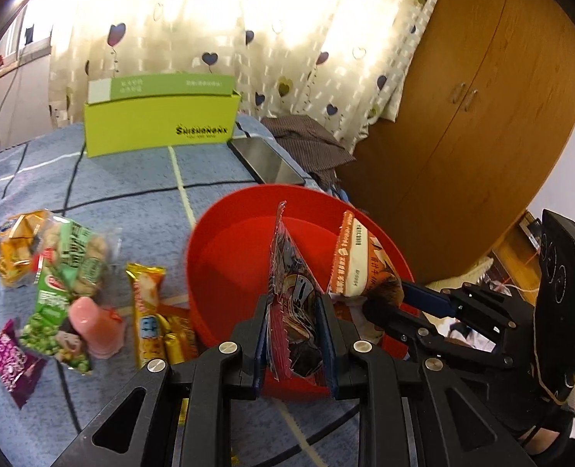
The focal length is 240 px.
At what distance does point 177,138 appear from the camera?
34.6 centimetres

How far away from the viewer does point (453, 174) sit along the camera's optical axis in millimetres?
678

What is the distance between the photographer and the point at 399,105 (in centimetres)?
78.7

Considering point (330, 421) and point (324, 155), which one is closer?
point (330, 421)

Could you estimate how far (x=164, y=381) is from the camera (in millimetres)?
54

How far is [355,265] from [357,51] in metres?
0.83

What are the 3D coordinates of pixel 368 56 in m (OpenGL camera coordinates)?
(0.281, 0.627, -0.632)

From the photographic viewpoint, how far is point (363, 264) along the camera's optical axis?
0.15m

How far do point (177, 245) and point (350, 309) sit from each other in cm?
17.4

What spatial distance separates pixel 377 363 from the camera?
6.4cm

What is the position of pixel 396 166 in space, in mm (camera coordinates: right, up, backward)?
(443, 279, -876)

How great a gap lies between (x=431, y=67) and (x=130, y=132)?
0.98 m

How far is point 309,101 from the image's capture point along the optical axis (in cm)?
79.9

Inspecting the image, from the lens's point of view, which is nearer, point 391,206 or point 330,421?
point 330,421

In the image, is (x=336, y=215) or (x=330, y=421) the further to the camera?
(x=336, y=215)

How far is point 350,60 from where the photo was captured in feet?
2.14

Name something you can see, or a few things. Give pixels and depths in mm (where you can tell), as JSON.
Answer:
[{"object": "purple packet", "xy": [14, 361]}, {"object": "orange-yellow packet", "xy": [17, 249]}, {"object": "pink jelly cup", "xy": [97, 328], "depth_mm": 114}, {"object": "lime-green box", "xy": [158, 118], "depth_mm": 300}, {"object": "wooden wardrobe", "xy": [467, 118], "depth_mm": 570}, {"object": "gold wrapper", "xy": [182, 335], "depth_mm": 152}]

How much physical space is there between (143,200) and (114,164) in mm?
109
